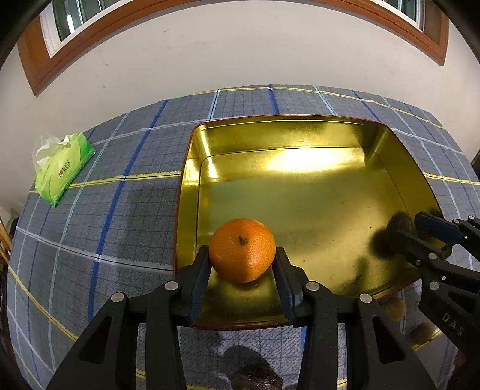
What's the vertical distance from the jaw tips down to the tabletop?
2.3 cm
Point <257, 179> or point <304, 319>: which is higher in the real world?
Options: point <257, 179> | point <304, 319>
point <304, 319>
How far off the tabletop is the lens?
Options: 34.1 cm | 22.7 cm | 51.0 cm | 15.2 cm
15.2 cm
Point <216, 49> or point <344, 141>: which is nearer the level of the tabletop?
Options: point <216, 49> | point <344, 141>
point <344, 141>
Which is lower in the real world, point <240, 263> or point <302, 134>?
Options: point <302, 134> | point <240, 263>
point <302, 134>
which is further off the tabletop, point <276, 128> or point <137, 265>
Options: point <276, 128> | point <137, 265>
point <276, 128>
